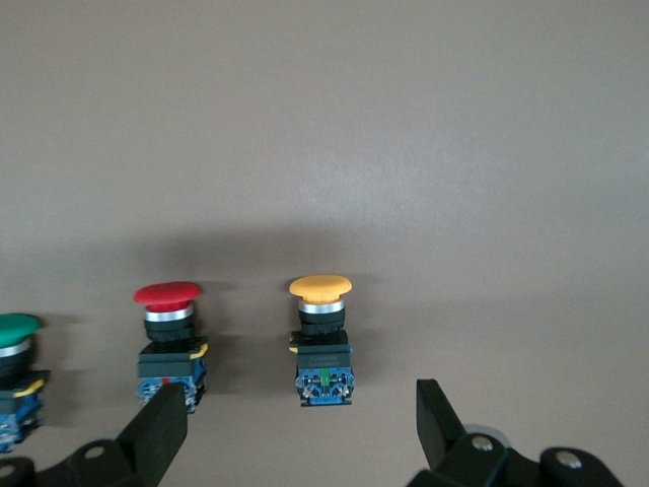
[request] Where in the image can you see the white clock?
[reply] not in frame
[request] Point to a yellow button.
[reply] <323, 341>
[request] What depth does the camera see the point at <168, 144> at?
[reply] 10.1 inches
[request] What is the depth value of the point at <263, 117>?
[reply] 10.2 inches
[request] Does this frame include the red button? Yes or no?
[reply] yes
